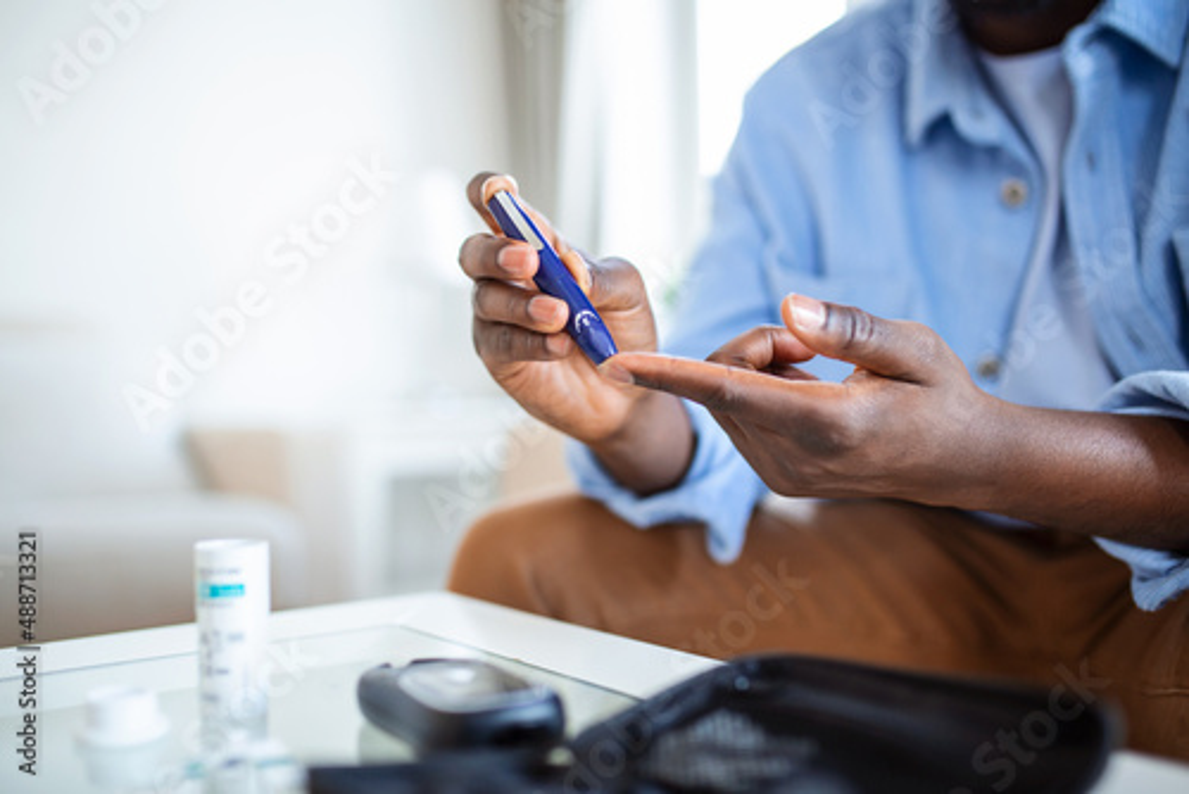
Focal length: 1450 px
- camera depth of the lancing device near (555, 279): 30.5 in
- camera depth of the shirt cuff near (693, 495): 37.7 in
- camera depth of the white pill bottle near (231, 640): 26.8 in
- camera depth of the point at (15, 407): 55.5 in
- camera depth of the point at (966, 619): 38.0 in
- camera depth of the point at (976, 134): 41.9 in
